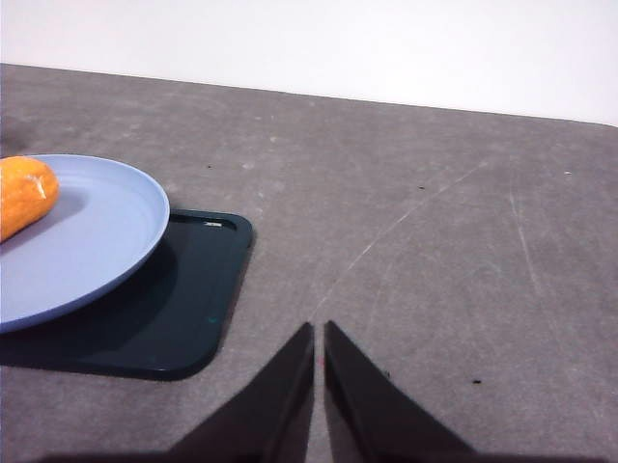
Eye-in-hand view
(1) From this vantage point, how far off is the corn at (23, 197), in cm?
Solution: 30.5 centimetres
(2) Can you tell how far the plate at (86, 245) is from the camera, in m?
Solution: 0.318 metres
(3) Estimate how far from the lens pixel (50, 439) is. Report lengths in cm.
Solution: 20.6 centimetres
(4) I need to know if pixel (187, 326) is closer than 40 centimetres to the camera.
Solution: yes
